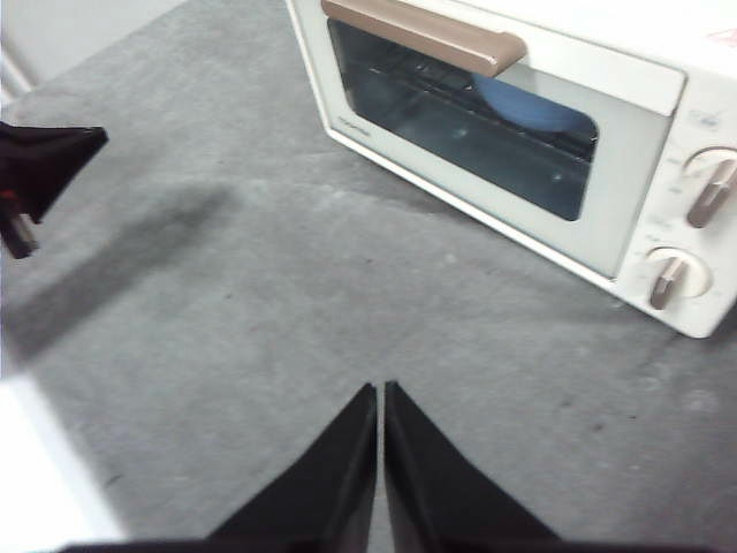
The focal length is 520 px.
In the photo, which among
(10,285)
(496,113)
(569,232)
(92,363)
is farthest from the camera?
(10,285)

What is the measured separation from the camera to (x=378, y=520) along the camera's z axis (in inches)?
12.78

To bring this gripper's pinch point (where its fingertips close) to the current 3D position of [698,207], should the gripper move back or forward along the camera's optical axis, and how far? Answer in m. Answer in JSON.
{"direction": "forward", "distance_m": 0.123}

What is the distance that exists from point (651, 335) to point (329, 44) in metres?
0.324

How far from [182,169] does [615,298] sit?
1.415 feet

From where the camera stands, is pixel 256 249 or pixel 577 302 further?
pixel 256 249

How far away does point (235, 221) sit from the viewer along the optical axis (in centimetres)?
49.0

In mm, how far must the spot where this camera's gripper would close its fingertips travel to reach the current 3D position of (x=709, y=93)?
203

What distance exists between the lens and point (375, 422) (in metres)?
0.110

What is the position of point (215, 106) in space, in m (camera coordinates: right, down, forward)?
(-0.186, -0.194, 0.600)

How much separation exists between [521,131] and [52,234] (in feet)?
1.501

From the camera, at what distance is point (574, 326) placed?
38.0 cm

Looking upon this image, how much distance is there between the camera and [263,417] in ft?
1.229

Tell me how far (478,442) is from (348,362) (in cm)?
11.0

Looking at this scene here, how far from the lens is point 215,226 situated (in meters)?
0.491

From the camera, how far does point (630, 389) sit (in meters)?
0.348

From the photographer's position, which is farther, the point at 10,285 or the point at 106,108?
the point at 106,108

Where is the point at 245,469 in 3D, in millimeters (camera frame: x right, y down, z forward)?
(-90, 133, 355)

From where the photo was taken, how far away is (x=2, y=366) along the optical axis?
0.433m

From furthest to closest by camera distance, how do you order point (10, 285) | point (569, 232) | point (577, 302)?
point (10, 285) → point (577, 302) → point (569, 232)

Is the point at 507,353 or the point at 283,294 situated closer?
the point at 507,353

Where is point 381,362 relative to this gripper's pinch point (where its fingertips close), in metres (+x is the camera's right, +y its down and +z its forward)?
(0.002, 0.035, 0.263)

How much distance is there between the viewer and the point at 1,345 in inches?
17.59

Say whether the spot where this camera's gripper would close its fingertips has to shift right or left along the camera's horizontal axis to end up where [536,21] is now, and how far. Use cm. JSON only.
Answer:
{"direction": "right", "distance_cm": 7.8}

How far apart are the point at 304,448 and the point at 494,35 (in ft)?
0.928

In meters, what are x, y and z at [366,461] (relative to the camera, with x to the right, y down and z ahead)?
(-0.002, 0.035, 0.097)

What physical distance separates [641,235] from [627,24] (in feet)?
0.394
